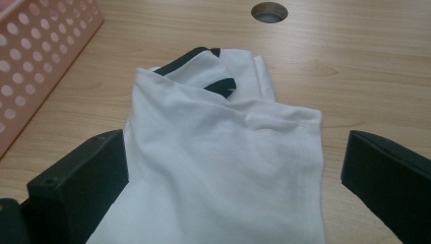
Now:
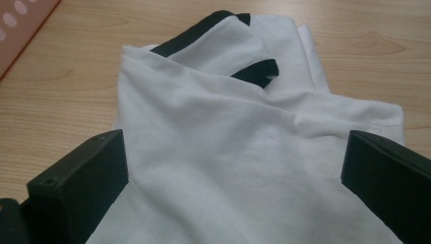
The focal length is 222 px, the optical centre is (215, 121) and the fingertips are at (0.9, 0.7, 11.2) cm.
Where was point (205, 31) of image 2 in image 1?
[189, 59]
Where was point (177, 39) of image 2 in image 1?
[171, 64]
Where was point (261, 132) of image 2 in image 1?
[221, 124]
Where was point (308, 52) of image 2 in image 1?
[261, 73]
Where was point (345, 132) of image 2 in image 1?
[278, 127]
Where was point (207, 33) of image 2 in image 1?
[190, 61]
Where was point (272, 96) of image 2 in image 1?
[232, 101]
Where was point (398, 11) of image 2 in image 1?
[338, 45]
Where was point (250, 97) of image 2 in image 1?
[214, 101]
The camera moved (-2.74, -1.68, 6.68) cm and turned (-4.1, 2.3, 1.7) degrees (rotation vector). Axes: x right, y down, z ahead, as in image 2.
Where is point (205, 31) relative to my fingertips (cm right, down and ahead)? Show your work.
Match in image 1: (189, 59)
Lens distortion: small
Without the rotation = (189, 59) rotated by (4.1, -2.3, -1.7) degrees = (177, 42)
Shift in x = 177 - 205 = -28 px
Pixels from centre = 177 - 215 = -38 px
Depth = (focal length * move right - pixels from centre * move ahead) / shift = (222 * (-2.74) - (-38) * 6.68) / (-28) = (-608.28 - (-253.84)) / (-28) = -354.44 / (-28) = 12.7 cm
Right of the camera = (x - centre x) * depth / focal length = (205 - 215) * 12.7 / 222 = -0.6 cm
Down from the camera = (y - centre y) * depth / focal length = (31 - 121) * 12.7 / 222 = -5.1 cm
From the fingertips = (right, down, depth) - fingertips = (-0.6, -5.1, 12.7) - (0.9, 0.7, 11.2) = (-1.5, -5.8, 1.5) cm
Is that point where the fingertips would close? no
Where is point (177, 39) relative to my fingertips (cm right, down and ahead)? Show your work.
Match in image 1: (171, 64)
Lens distortion: small
Without the rotation = (171, 64) rotated by (4.1, -2.3, -1.7) degrees = (159, 48)
Shift in x = 159 - 177 = -18 px
Pixels from centre = 159 - 215 = -56 px
Depth = (focal length * move right - pixels from centre * move ahead) / shift = (222 * (-2.74) - (-56) * 6.68) / (-18) = (-608.28 - (-374.08)) / (-18) = -234.2 / (-18) = 13.0 cm
Right of the camera = (x - centre x) * depth / focal length = (177 - 215) * 13.0 / 222 = -2.2 cm
Down from the camera = (y - centre y) * depth / focal length = (39 - 121) * 13.0 / 222 = -4.8 cm
From the fingertips = (right, down, depth) - fingertips = (-2.2, -4.8, 13.0) - (0.9, 0.7, 11.2) = (-3.1, -5.5, 1.8) cm
Is that point where the fingertips would close? no
